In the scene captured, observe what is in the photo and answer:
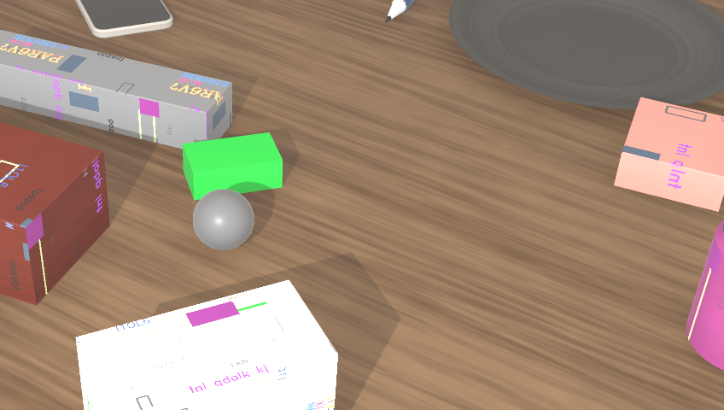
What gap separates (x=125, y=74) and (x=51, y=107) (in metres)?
0.062

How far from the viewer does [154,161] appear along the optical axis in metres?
0.836

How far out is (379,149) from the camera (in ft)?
2.844

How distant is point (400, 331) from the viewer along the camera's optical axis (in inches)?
27.96

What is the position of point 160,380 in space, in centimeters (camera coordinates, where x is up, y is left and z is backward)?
(-8.6, 9.9, -56.8)

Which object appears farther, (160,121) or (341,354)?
(160,121)

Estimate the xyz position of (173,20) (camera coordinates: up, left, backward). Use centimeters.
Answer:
(16.0, 16.3, -100.7)

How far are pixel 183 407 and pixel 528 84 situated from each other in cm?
46.6

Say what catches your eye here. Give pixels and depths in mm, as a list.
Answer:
- plate (597, 48): 1006 mm
- ball (223, 219): 736 mm

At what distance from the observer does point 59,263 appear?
721 millimetres

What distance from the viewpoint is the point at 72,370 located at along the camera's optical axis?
66.7 centimetres

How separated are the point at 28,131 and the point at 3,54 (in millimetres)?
149

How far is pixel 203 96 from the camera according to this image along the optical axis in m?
0.841

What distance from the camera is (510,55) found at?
3.217ft

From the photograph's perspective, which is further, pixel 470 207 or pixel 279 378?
pixel 470 207

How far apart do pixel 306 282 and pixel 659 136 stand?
0.294 metres

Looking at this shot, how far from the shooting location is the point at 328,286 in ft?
2.426

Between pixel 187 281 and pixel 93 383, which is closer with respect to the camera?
pixel 93 383
